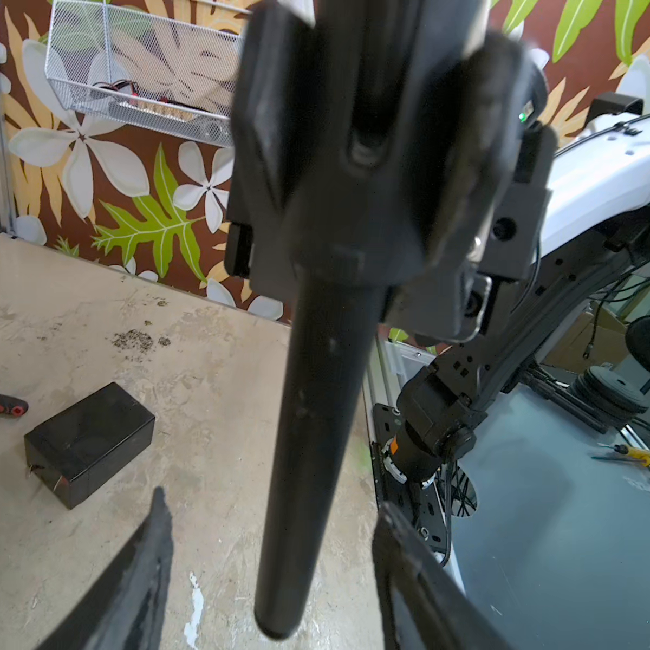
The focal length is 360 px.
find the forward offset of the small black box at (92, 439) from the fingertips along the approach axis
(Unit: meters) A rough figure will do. Roughly 0.21 m.
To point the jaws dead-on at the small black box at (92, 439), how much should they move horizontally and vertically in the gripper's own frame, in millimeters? It's 183 mm left and 171 mm down in the gripper's frame.
